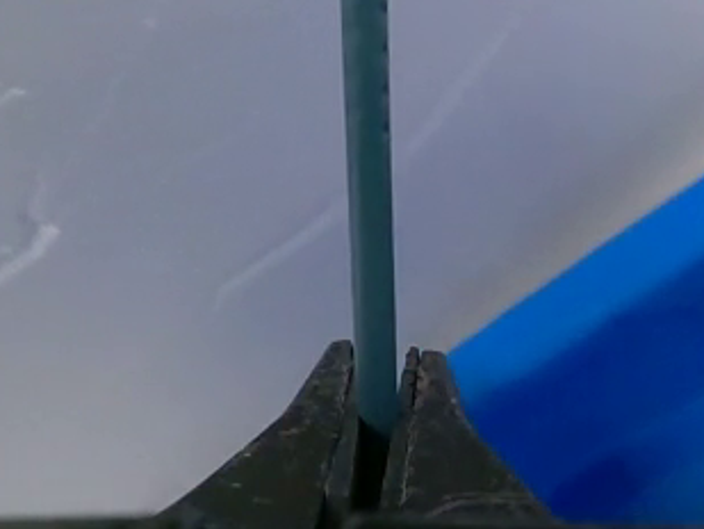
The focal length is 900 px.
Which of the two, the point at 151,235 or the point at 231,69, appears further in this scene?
the point at 151,235

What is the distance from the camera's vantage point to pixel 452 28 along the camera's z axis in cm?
18.6

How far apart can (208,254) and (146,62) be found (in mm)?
59

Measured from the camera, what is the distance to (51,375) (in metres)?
0.23

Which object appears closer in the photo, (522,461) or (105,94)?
(105,94)

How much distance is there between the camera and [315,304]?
24.6 cm

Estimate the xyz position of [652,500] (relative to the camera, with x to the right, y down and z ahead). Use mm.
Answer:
(76, 60, 220)

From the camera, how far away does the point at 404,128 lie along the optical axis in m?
0.20

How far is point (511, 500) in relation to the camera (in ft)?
0.28

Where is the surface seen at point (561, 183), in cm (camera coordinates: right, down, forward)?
(5.8, -2.2, 24.1)

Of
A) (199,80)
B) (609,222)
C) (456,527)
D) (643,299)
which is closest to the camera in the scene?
(456,527)

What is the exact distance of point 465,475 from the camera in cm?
9.0

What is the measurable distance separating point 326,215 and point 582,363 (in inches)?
3.03

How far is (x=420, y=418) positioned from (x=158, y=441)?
0.18 meters

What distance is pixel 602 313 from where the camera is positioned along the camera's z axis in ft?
0.51

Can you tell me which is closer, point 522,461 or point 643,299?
point 643,299

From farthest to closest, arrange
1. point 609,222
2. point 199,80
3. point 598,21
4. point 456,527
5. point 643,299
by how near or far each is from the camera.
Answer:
point 609,222 > point 598,21 > point 199,80 > point 643,299 > point 456,527

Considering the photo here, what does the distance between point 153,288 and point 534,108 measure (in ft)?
0.33

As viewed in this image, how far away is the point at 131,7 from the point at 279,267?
0.09 metres

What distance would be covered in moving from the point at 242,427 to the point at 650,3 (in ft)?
0.57

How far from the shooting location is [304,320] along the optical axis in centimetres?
25.0

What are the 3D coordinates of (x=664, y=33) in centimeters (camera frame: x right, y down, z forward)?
(7.5, -5.6, 21.0)

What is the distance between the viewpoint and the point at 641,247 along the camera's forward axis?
0.502 ft
